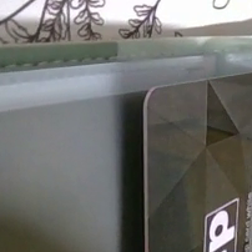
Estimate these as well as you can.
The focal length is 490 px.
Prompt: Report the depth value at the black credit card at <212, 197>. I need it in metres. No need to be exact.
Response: Maybe 0.10 metres.

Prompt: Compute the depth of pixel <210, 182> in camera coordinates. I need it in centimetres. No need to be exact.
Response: About 10 centimetres from the camera.

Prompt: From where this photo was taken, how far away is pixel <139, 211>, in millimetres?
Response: About 89 millimetres from the camera.

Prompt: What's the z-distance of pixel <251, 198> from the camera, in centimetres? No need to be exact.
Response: The camera is 11 centimetres from pixel <251, 198>.

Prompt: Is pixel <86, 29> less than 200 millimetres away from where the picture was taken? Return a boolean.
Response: true

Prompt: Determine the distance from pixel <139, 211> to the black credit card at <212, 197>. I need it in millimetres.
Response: Roughly 19 millimetres.

